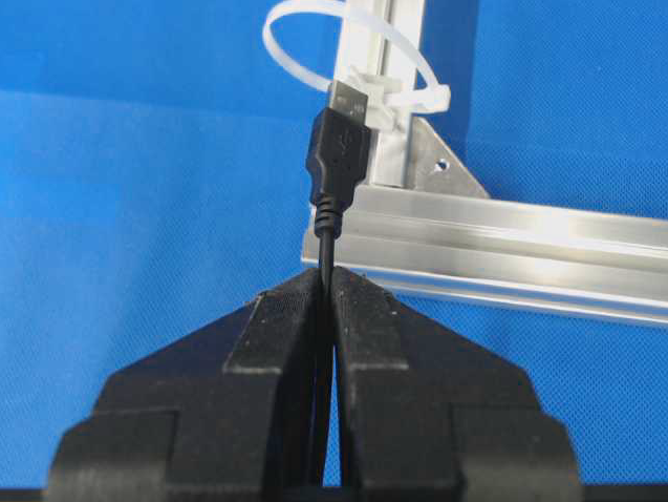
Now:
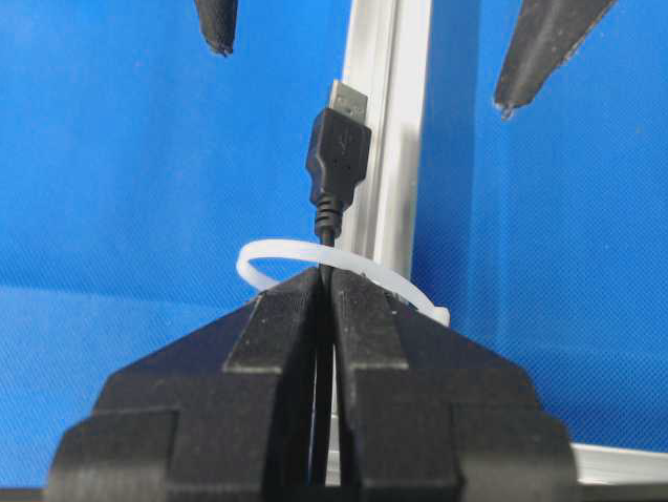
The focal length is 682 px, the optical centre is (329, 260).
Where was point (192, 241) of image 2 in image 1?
[224, 60]
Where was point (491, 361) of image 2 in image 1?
on the gripper
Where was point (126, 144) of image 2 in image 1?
out of view
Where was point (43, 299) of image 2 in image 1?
[92, 108]
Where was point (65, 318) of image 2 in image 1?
[111, 124]
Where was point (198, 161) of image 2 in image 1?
out of view
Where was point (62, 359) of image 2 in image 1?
[109, 157]
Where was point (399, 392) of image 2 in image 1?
on the gripper
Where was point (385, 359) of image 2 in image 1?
on the gripper
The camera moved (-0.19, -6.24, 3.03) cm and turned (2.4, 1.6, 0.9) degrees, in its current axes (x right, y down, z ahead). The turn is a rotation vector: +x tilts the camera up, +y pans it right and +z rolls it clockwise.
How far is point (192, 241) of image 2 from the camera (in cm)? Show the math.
In image 1: (224, 60)
Lens distortion: small
Corrected for the turn = (224, 60) rotated by (-2.4, -1.6, -0.9) degrees = (203, 92)
Disparity in y = 92 - 241 = -149 px
Pixels from centre = 92 - 260 = -168 px
Depth = (focal length * move down - pixels from centre * move ahead) / disparity = (682 * (-6.24) - (-168) * 3.03) / (-149) = (-4255.68 - (-509.04)) / (-149) = -3746.64 / (-149) = 25.1 cm
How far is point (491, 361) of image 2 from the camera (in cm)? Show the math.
In image 1: it moves with the camera, so can't triangulate
Estimated depth ≈ 9.6 cm
